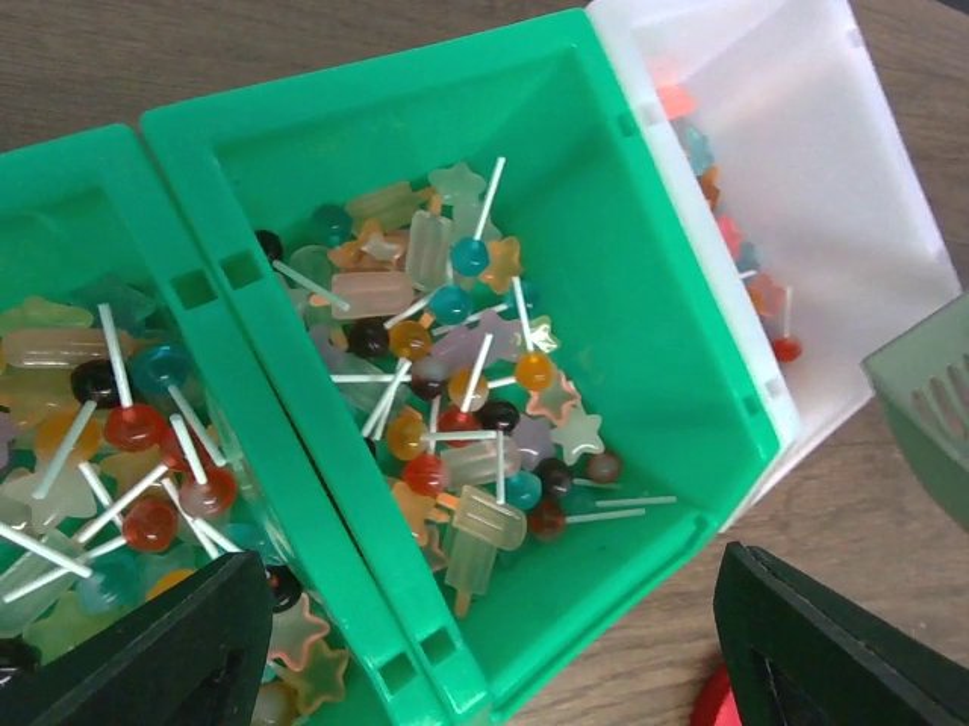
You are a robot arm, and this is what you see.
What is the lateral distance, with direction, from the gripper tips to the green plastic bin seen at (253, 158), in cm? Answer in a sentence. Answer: The left/right displacement of the green plastic bin seen at (253, 158) relative to the tool tip is 5.5 centimetres left.
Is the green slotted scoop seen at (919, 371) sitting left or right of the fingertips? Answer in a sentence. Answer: Measured against the claw, the green slotted scoop seen at (919, 371) lies right.
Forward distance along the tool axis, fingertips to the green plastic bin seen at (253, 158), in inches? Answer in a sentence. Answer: Ignoring sideways offset, the green plastic bin seen at (253, 158) is ahead of the fingertips along the gripper's axis by 2.8 inches.
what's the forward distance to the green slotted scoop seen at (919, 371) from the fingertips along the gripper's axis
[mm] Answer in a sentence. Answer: Measured along the approach axis, the fingertips are short of the green slotted scoop seen at (919, 371) by 99 millimetres.
